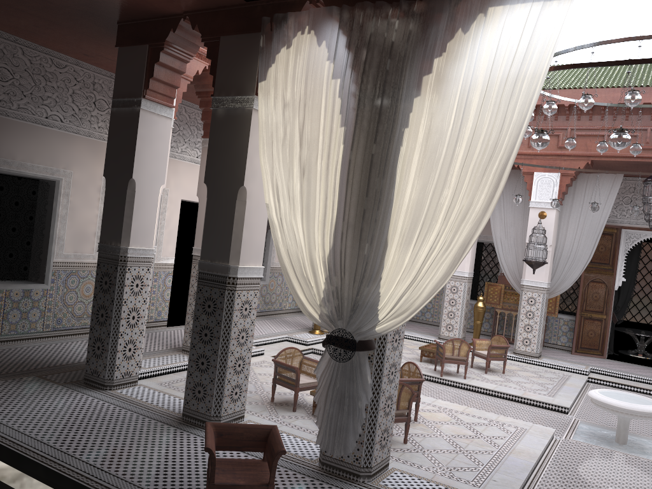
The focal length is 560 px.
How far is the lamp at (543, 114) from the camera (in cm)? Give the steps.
Opposite edges: (551, 87), (535, 149)
Real size ~ 27.5 cm
Apparent size = sqrt((551 - 535)**2 + (149 - 87)**2) = 64 px
Depth = focal length * real size / apparent size = 560 * 27.5 / 64 = 240.6 cm
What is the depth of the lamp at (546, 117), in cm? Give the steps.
Opposite edges: (547, 96), (547, 132)
Real size ~ 25.3 cm
Apparent size = 132 - 96 = 36 px
Depth = focal length * real size / apparent size = 560 * 25.3 / 36 = 393.6 cm
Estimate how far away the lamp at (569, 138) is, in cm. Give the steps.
Opposite edges: (574, 103), (573, 148)
Real size ~ 32.8 cm
Apparent size = sqrt((574 - 573)**2 + (148 - 103)**2) = 45 px
Depth = focal length * real size / apparent size = 560 * 32.8 / 45 = 408.2 cm
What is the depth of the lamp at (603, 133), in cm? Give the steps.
Opposite edges: (602, 107), (602, 154)
Real size ~ 34.1 cm
Apparent size = 154 - 107 = 47 px
Depth = focal length * real size / apparent size = 560 * 34.1 / 47 = 406.3 cm
